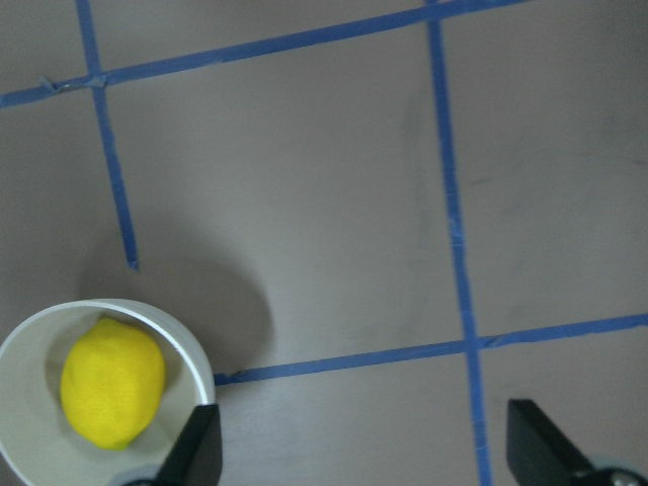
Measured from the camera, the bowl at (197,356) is 0.313 metres away.
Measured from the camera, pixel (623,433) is 0.359 metres away.
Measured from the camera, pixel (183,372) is 0.373 metres away.
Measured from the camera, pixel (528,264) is 0.343 metres away.
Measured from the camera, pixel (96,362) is 0.311 metres away.
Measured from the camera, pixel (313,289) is 0.356 metres away.
